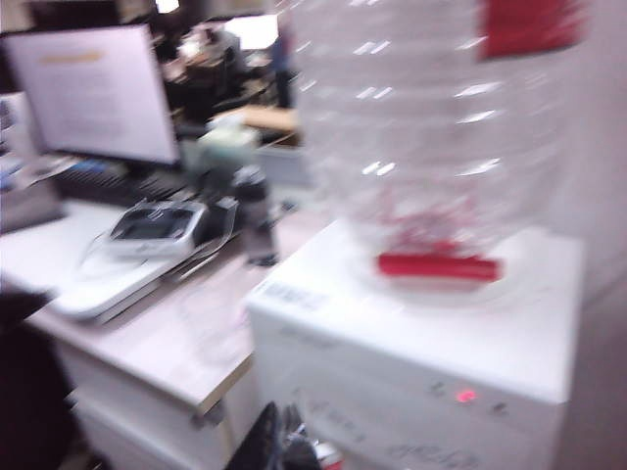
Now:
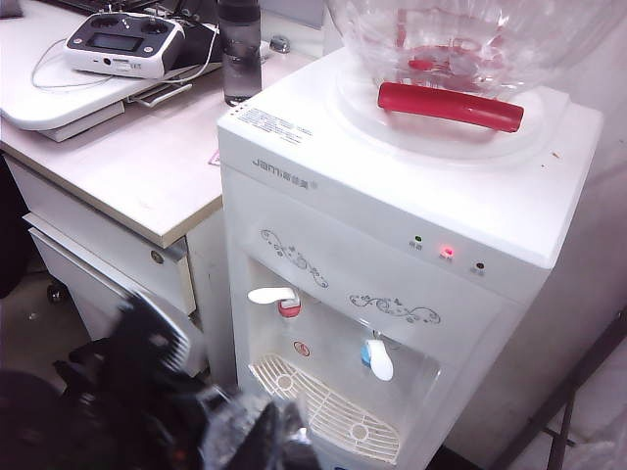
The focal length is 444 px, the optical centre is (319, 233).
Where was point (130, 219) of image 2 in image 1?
[170, 391]
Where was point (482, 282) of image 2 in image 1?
[506, 422]
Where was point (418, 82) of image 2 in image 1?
[408, 248]
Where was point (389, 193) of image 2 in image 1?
[403, 346]
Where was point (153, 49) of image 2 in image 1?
[182, 232]
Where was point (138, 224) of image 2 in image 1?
[178, 395]
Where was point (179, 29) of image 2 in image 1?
[204, 210]
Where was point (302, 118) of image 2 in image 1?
[318, 286]
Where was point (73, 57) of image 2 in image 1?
[113, 248]
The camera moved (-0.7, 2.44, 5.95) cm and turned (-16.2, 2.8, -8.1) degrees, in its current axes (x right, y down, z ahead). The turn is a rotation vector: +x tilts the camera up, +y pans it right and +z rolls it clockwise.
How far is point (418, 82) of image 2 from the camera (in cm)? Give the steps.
Same point in image 1: (408, 248)
Lens distortion: small
With the camera's turn undone = (408, 248) rotated by (16.2, -2.8, 8.1) degrees = (394, 132)
Parallax in y = 132 − 82 = 50 px
Pixels from centre = 132 − 233 = -101 px
Depth = (focal length × move down − pixels from centre × move ahead) ÷ parallax = (444 × 2.44 − (-101) × 5.95) ÷ 50 = (1083.36 − (-600.95)) ÷ 50 = 1684.31 ÷ 50 = 33.7 cm
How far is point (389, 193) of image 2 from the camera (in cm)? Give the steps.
Same point in image 1: (403, 346)
Lens distortion: small
With the camera's turn undone = (403, 346) rotated by (16.2, -2.8, 8.1) degrees = (371, 227)
Parallax in y = 227 − 193 = 34 px
Pixels from centre = 227 − 233 = -6 px
Depth = (focal length × move down − pixels from centre × move ahead) ÷ parallax = (444 × 2.44 − (-6) × 5.95) ÷ 34 = (1083.36 − (-35.7)) ÷ 34 = 1119.06 ÷ 34 = 32.9 cm
